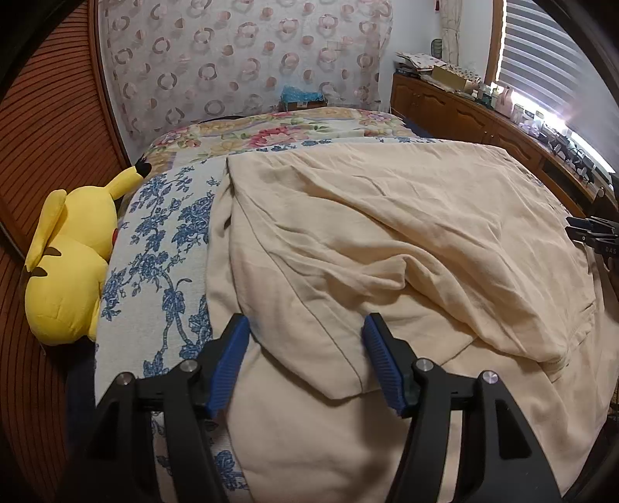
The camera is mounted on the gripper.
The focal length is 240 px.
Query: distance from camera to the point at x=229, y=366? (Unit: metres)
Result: The point at x=229, y=366 sits 0.086 meters from the camera.
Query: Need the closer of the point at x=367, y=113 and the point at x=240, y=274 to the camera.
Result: From the camera's viewpoint, the closer of the point at x=367, y=113 and the point at x=240, y=274 is the point at x=240, y=274.
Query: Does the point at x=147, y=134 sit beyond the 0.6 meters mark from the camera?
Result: Yes.
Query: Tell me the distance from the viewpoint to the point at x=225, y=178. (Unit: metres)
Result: The camera is separated from the point at x=225, y=178 by 0.200 meters.
